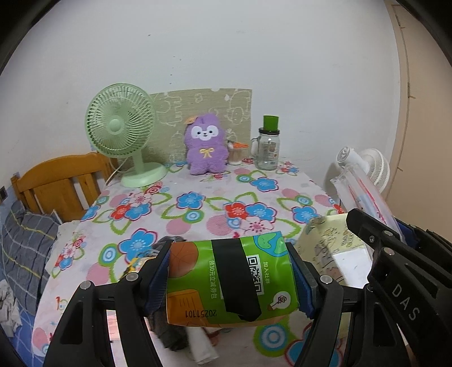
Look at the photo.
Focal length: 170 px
For a 0.056 metres opening, is the purple plush toy narrow enough? Write 1 for yes and 0 for no.
0

For the log: distance between the purple plush toy at column 208, row 153 and the green desk fan at column 120, row 119, in meters?
Roughly 0.29 metres.

Depth of the green desk fan from the viewer, in meters?
Roughly 0.35 metres.

